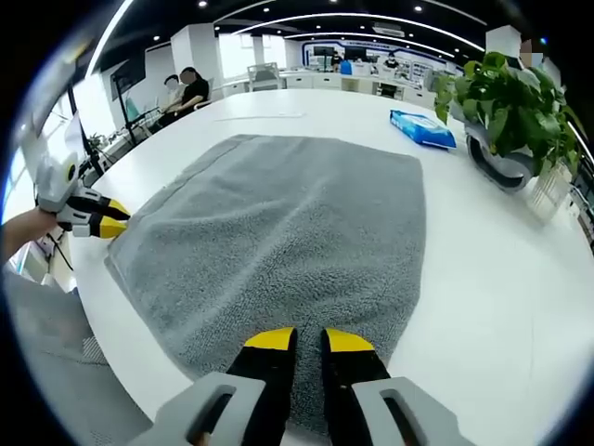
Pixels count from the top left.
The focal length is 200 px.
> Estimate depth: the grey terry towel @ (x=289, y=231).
Estimated at 149 mm.
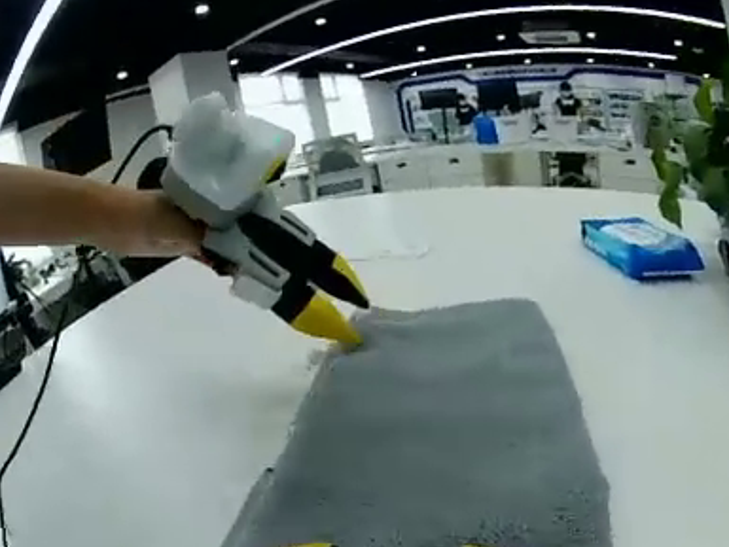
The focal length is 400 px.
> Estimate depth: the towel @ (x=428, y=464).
Estimated at 186 mm.
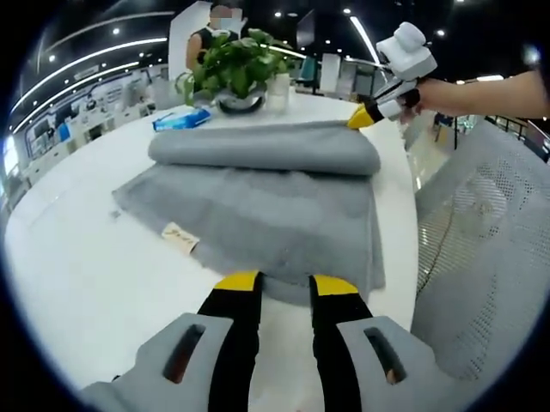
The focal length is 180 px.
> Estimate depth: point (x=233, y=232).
Estimated at 151 mm.
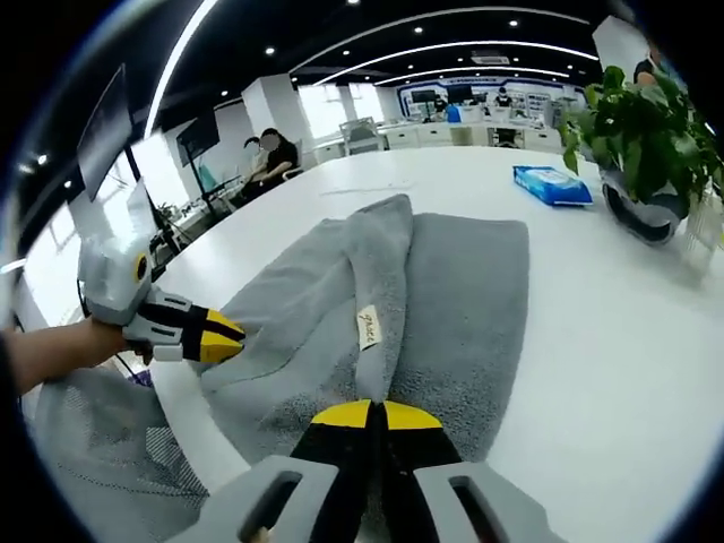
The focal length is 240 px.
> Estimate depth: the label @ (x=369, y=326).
Estimated at 174 mm.
